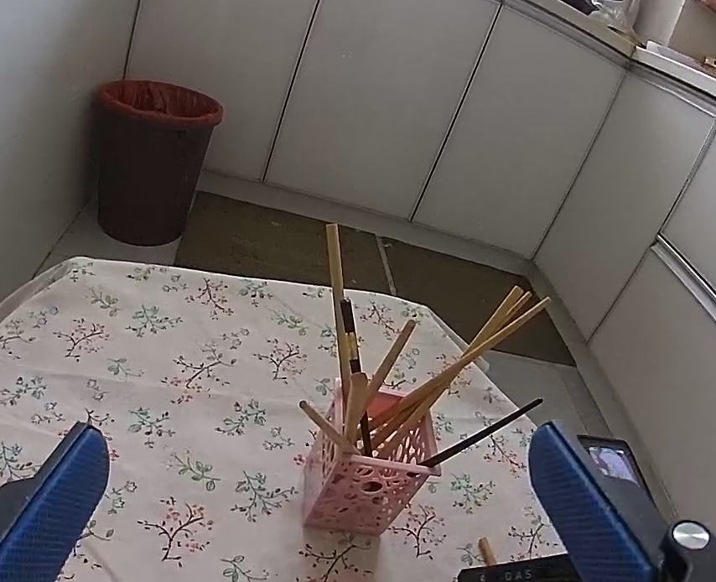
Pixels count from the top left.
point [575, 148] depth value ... 127 centimeters
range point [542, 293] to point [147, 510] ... 131 centimeters
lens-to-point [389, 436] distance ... 39 centimeters
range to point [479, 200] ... 135 centimeters
